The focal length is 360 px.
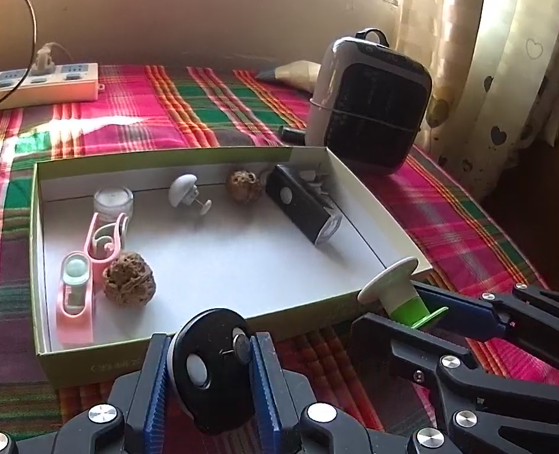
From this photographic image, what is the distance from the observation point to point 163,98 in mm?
404

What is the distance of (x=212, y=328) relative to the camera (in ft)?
0.362

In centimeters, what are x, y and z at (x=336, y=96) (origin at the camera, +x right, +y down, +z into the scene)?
(5.7, -12.2, 32.5)

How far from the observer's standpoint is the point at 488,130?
32.22 inches

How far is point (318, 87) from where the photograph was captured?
1.106ft

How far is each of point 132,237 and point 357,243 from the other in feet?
0.563

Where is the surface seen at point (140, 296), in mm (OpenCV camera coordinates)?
(-69, 35, 170)

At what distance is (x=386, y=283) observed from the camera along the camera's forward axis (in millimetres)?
154

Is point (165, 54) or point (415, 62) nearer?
point (415, 62)

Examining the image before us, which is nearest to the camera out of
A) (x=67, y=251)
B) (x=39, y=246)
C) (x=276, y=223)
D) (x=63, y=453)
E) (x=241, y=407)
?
(x=63, y=453)

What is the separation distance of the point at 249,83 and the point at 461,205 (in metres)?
0.345

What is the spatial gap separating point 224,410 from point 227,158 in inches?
8.22

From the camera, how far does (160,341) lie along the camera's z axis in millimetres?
104

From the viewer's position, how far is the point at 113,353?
13.2 cm

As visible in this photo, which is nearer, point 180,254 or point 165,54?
point 180,254

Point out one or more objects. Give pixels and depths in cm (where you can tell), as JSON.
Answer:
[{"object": "small clear round jar", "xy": [113, 203]}, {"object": "small white mushroom-shaped knob", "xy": [186, 193], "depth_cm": 24.3}]

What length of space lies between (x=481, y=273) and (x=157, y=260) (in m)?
0.301

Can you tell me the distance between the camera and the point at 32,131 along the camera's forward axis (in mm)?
282
